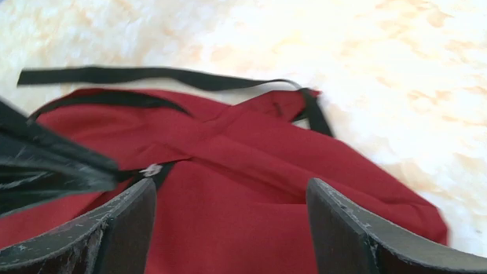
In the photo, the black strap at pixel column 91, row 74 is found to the left of the gripper.
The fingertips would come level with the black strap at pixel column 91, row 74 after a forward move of 9.9in.
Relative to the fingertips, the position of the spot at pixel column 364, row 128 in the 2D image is higher.
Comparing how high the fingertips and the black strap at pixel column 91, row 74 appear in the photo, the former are lower.
